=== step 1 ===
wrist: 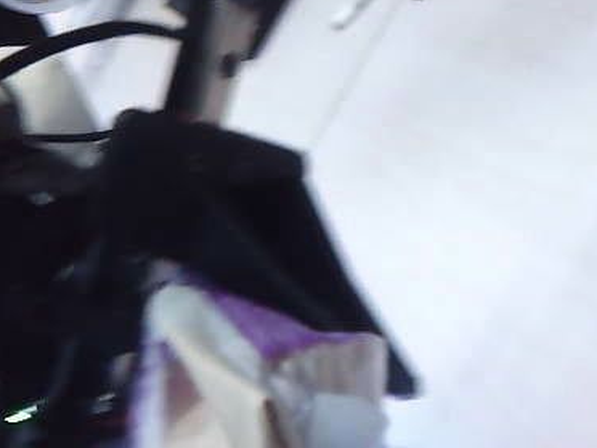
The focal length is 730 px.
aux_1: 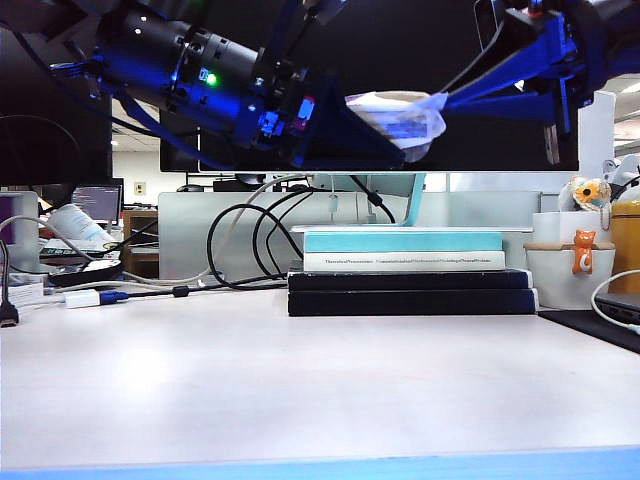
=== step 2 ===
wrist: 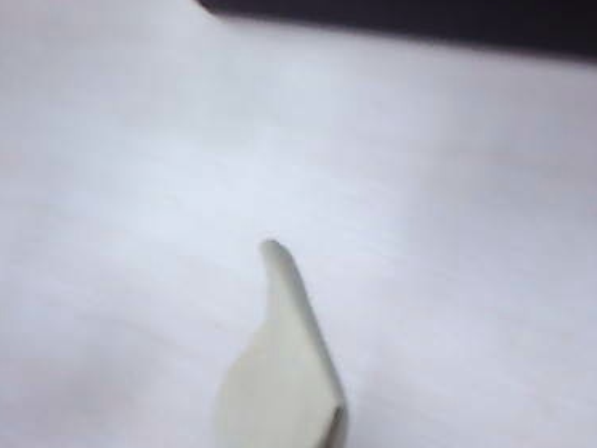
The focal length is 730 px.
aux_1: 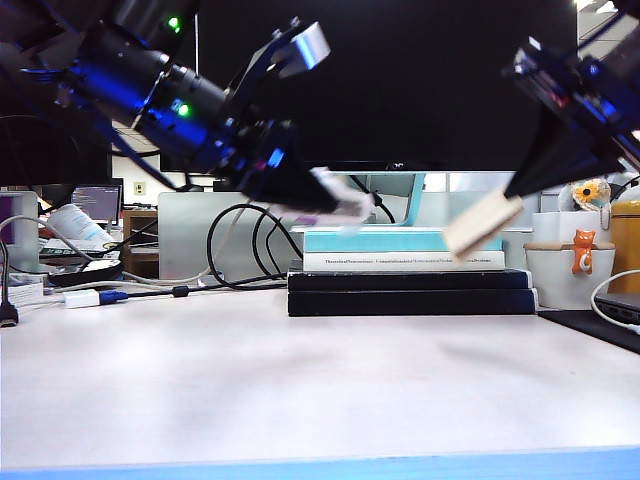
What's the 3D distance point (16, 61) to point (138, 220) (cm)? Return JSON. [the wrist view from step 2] {"answer_cm": 13.5}
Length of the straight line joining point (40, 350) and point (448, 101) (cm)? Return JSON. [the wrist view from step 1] {"answer_cm": 31.0}
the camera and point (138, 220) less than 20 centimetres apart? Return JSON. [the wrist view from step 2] {"answer": false}
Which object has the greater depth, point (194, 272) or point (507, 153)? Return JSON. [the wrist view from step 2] {"answer": "point (194, 272)"}
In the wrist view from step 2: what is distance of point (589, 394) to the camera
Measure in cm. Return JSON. {"answer_cm": 20.3}
